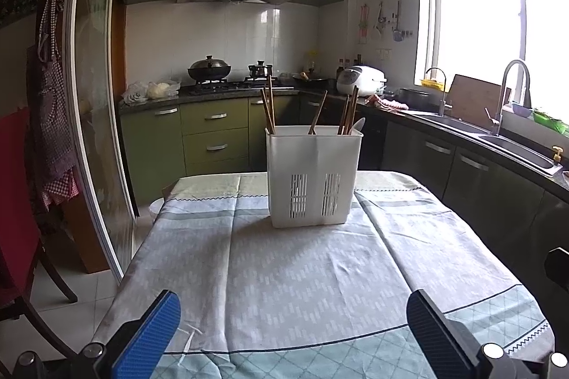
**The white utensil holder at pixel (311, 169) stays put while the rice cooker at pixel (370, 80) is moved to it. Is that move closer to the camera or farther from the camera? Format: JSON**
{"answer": "closer"}

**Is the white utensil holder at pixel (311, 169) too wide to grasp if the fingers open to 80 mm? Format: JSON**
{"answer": true}

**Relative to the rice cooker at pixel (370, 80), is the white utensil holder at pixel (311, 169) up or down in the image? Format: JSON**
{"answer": "down"}

